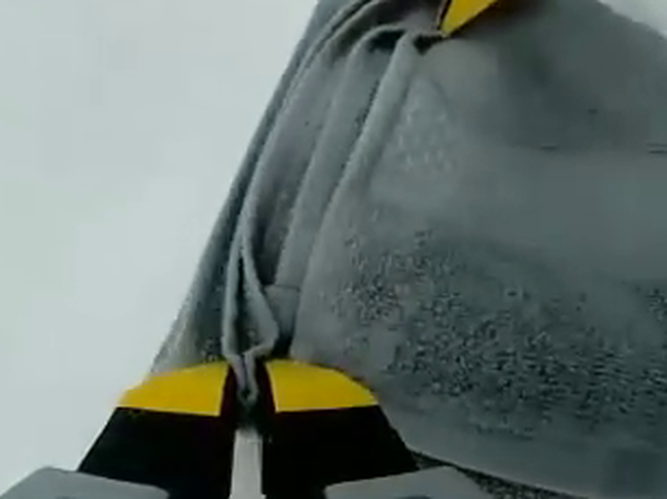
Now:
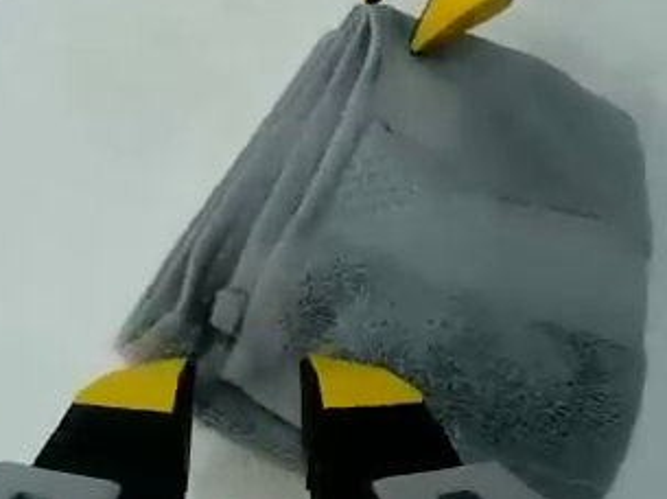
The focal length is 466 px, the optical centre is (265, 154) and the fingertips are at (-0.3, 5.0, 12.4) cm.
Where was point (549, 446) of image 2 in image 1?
[648, 419]
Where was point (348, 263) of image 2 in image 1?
[407, 238]
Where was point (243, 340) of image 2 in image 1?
[301, 329]
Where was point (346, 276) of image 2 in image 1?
[406, 253]
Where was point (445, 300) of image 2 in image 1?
[519, 268]
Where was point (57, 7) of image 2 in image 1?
out of view
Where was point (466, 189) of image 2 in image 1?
[518, 141]
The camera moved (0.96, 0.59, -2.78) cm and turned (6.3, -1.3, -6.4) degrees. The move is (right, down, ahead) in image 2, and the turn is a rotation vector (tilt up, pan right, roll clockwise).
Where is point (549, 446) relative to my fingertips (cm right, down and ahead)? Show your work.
Match in image 1: (648, 419)
Lens distortion: too large to triangulate
Depth by eye ≈ 9.6 cm
Right of the camera ≈ 8.2 cm
Down from the camera ≈ 8.4 cm
Offset = (right, down, depth) − fingertips = (8.2, 8.4, 9.6) − (-0.3, 5.0, 12.4) = (8.5, 3.4, -2.8) cm
Would closing now pinch that exact spot? no
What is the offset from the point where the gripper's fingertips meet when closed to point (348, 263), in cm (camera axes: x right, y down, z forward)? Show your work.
Match in image 1: (407, 238)
Lens distortion: small
With the camera's turn undone = (407, 238) rotated by (-6.3, 1.3, 6.4) degrees = (409, 310)
Disparity in x = 409 − 348 = 61 px
Pixels from centre = 409 − 265 = 144 px
Depth = (focal length × move right − pixels from centre × move ahead) / disparity = (466 × 0.96 − 144 × (-2.78)) / 61 = (447.36 − (-400.32)) / 61 = 847.68 / 61 = 13.9 cm
Right of the camera ≈ 2.6 cm
Down from the camera ≈ 3.4 cm
Offset = (right, down, depth) − fingertips = (2.6, 3.4, 13.9) − (-0.3, 5.0, 12.4) = (2.9, -1.6, 1.5) cm
Would closing now pinch that exact spot? maybe
